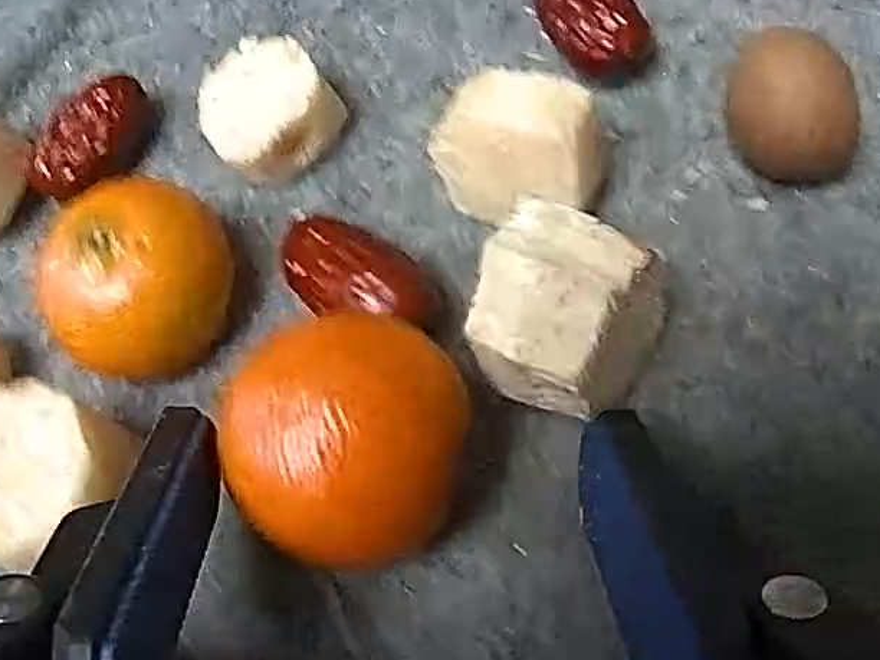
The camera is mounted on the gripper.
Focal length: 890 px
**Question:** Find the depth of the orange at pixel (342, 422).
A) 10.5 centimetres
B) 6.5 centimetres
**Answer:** A) 10.5 centimetres

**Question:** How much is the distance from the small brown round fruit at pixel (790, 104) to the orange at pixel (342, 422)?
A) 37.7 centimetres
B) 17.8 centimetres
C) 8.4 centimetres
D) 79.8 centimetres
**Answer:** C) 8.4 centimetres

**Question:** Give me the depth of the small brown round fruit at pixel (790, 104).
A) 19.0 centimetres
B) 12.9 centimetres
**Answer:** B) 12.9 centimetres

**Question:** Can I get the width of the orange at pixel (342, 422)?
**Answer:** 3.2 centimetres.

